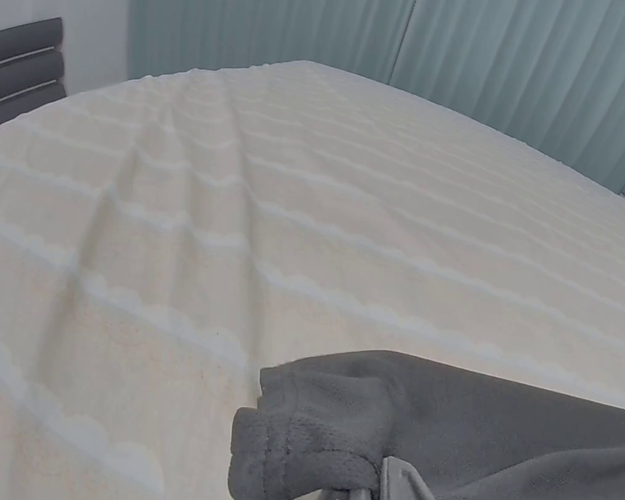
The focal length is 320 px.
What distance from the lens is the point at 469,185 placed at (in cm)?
44.9

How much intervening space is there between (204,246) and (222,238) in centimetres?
1.6

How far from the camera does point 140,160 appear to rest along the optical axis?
0.321 metres

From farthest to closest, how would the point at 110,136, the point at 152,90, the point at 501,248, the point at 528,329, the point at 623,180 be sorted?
1. the point at 623,180
2. the point at 152,90
3. the point at 110,136
4. the point at 501,248
5. the point at 528,329

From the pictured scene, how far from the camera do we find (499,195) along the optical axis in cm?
45.2

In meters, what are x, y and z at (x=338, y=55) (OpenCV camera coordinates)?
(0.094, -0.944, 1.455)

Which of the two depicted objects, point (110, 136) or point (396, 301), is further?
point (110, 136)

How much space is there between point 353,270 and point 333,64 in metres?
1.553

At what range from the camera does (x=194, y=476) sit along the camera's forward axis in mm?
115

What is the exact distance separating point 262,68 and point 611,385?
1.042 metres

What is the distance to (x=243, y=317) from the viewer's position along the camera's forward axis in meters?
0.190

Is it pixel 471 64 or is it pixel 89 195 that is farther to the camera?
pixel 471 64

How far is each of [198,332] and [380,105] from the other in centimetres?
73.8

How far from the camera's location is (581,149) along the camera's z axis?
122.0 centimetres

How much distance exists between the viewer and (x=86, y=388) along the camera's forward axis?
137mm

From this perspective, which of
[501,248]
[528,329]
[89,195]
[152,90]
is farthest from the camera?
[152,90]

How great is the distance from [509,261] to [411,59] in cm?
139.5

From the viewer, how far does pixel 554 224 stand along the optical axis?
427mm

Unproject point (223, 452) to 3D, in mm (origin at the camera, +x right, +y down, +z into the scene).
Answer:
(-44, 89, 126)

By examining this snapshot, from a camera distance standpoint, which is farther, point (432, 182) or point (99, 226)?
point (432, 182)

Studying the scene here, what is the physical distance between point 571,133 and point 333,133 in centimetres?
145.9

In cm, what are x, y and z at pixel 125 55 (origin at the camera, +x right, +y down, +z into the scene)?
(-130.9, -134.2, 194.0)

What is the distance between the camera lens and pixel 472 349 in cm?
19.7
